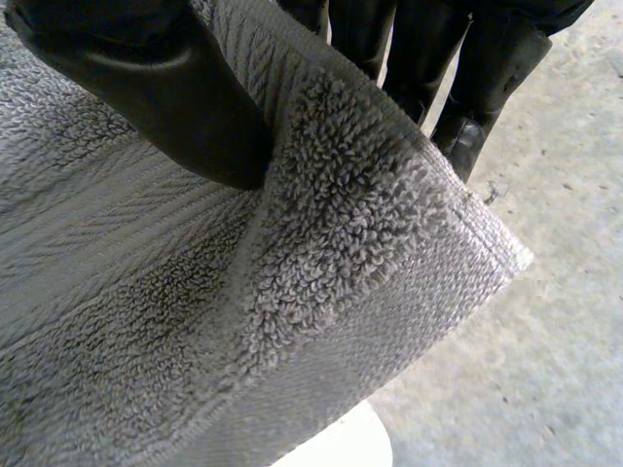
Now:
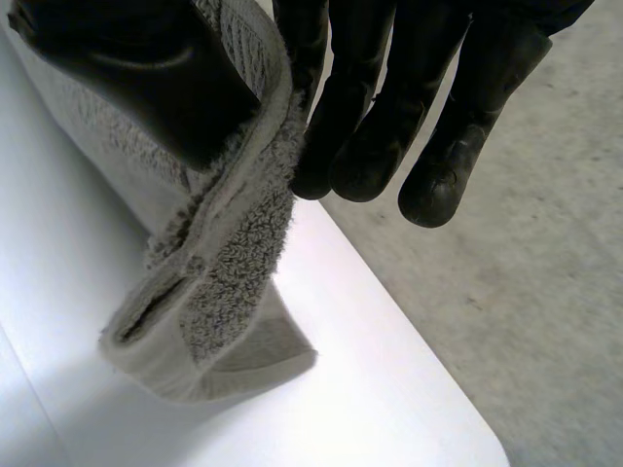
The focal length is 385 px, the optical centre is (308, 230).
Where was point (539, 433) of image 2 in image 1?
[421, 427]
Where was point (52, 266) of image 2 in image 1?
out of view
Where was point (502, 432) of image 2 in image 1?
[390, 426]
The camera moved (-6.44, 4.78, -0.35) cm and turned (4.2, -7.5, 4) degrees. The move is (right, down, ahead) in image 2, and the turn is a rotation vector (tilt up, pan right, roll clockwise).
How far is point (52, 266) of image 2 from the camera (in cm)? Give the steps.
In image 1: out of view, so can't triangulate
Depth by eye: about 28.6 cm
